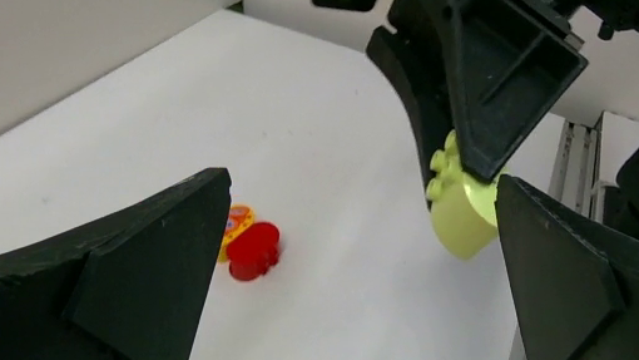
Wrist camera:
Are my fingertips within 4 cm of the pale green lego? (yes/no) no
